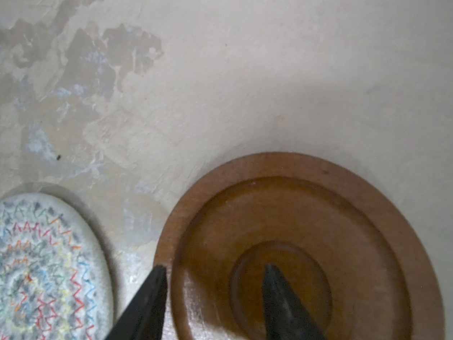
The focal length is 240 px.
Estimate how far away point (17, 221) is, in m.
0.134
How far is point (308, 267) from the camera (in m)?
0.099
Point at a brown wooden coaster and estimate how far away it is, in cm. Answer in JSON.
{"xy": [285, 209], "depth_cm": 10.1}
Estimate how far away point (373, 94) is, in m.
0.106
